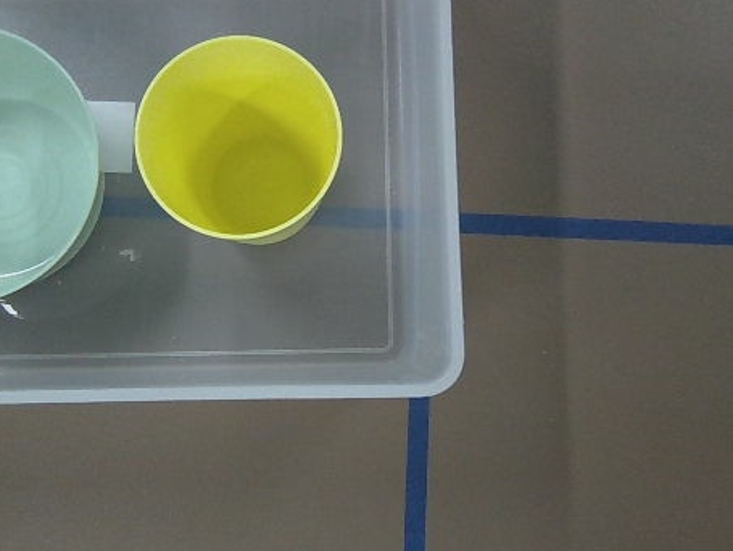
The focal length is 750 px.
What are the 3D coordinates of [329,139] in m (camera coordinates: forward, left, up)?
(0.304, 0.015, 0.055)

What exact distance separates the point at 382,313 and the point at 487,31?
14.9cm

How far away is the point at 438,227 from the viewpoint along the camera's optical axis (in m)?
0.277

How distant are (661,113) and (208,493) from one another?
28.5cm

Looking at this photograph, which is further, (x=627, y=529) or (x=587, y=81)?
(x=587, y=81)

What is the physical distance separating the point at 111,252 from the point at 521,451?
216mm

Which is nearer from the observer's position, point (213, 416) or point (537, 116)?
point (213, 416)

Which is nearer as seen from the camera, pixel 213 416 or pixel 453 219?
pixel 453 219

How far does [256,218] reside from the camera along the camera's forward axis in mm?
357

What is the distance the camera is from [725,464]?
35.6cm

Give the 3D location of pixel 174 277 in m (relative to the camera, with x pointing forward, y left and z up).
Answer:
(0.355, 0.091, -0.001)

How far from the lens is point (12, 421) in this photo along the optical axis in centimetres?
34.4

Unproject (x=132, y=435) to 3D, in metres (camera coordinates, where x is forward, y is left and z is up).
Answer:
(0.346, 0.109, -0.075)

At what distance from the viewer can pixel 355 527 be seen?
0.346 meters

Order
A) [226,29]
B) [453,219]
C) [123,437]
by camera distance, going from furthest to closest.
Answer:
[226,29] → [123,437] → [453,219]

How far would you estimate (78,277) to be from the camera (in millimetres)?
353

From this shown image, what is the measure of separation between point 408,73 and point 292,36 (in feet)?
0.217

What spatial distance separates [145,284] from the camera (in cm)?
35.4

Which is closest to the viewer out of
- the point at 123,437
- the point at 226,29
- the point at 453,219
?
the point at 453,219

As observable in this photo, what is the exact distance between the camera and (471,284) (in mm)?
361

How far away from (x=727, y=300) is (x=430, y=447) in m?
0.160

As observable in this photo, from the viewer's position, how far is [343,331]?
35.5cm

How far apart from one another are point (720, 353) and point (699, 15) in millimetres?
168
